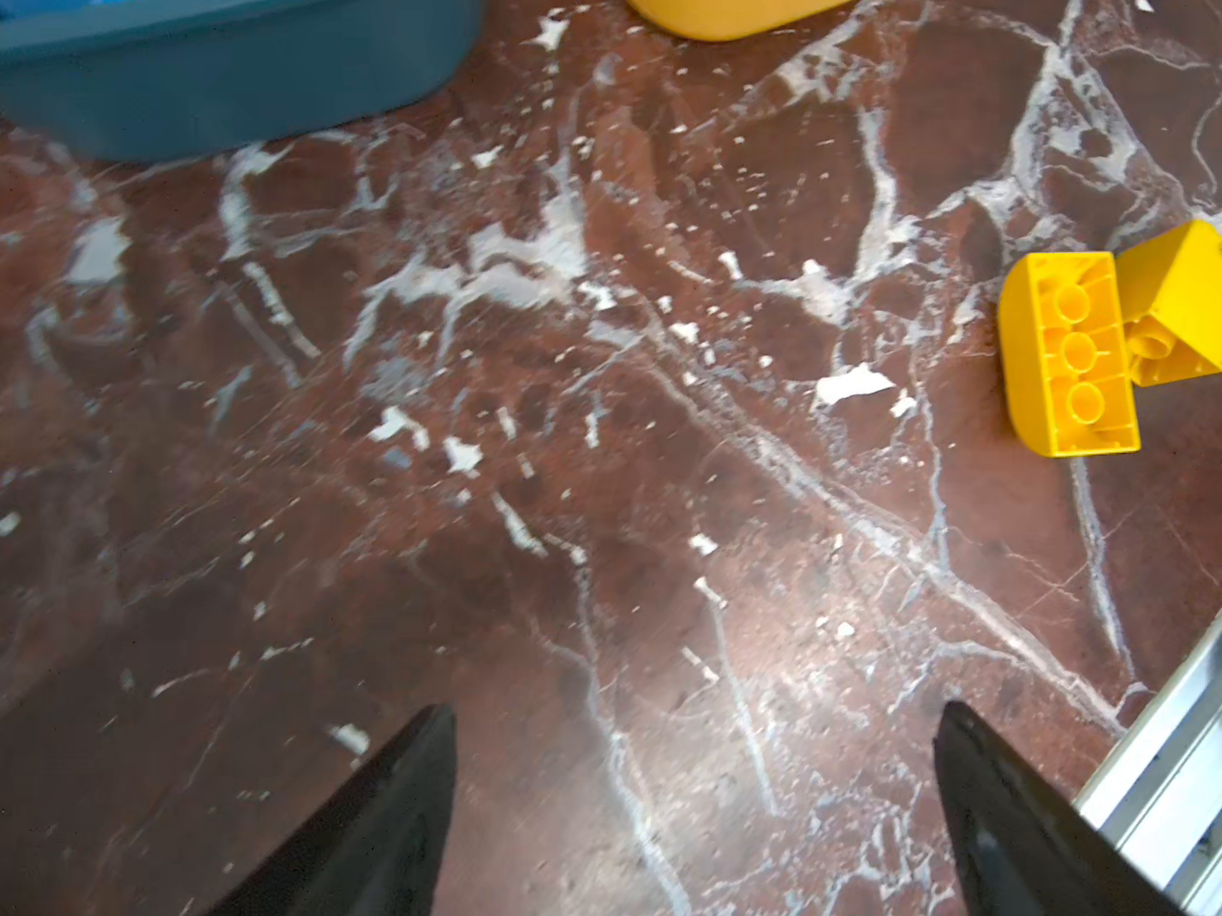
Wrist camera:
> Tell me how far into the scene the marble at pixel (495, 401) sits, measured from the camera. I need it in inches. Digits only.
7.4
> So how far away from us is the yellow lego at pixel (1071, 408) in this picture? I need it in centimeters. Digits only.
19.1
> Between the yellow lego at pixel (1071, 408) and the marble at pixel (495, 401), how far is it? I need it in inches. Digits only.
7.5
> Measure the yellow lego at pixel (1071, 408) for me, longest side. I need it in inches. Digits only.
2.5
